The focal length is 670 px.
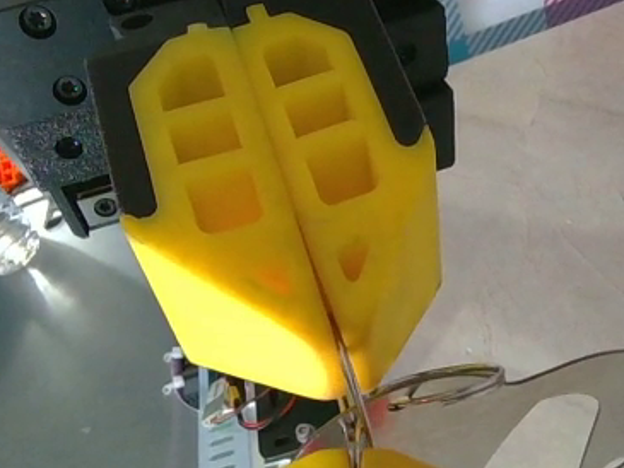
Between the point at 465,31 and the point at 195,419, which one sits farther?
the point at 465,31

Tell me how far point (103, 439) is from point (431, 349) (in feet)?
0.85

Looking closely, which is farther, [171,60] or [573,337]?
[573,337]

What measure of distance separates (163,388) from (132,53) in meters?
0.44

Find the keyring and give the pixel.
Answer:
(443,380)

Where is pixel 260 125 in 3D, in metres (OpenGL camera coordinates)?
(-0.008, 0.017, -0.107)

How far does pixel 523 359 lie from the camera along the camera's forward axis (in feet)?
1.42

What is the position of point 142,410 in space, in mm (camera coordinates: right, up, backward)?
(-129, -136, -521)

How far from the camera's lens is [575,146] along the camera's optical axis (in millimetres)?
537

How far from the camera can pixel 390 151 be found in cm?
10.3

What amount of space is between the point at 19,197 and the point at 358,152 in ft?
2.53

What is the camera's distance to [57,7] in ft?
0.42

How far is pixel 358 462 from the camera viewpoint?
0.09 m

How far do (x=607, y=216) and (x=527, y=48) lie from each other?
0.23 m

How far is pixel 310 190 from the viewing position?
10.0cm

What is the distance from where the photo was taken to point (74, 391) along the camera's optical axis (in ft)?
1.83

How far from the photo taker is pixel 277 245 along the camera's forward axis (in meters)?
0.10

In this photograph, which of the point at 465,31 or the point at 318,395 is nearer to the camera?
the point at 318,395
